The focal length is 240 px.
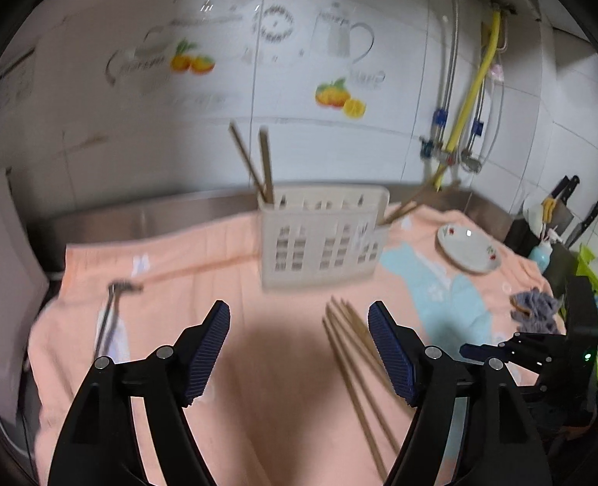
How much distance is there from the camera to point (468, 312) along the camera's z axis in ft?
1.085

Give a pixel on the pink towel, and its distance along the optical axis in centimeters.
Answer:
[235, 379], 22.7 centimeters

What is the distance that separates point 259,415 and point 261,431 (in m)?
0.019

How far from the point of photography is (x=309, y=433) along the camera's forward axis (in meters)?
0.185

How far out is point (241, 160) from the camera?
35.5cm

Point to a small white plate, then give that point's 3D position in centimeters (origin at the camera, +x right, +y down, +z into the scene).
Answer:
(467, 250), at (41.7, 1.9, 47.9)

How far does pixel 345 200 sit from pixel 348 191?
0.048 feet

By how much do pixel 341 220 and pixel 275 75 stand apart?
23.9cm

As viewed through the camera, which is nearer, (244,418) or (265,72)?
(244,418)

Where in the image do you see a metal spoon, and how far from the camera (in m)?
(105, 321), 0.220 m

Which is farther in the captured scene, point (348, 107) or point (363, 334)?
point (348, 107)

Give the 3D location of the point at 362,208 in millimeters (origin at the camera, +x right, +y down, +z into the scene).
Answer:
(79, -43, 287)

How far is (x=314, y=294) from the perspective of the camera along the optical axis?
35.2 cm

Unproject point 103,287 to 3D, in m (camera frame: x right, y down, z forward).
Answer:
(-0.302, 0.068, 0.270)

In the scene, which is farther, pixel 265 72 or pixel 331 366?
pixel 265 72

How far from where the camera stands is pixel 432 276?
0.410 m

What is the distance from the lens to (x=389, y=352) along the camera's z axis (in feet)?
0.277

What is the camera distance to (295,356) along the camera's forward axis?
0.864 feet

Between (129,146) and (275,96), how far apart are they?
9.40 inches

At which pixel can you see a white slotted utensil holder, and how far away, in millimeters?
(319,241), 301 millimeters

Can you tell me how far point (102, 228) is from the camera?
0.295 meters
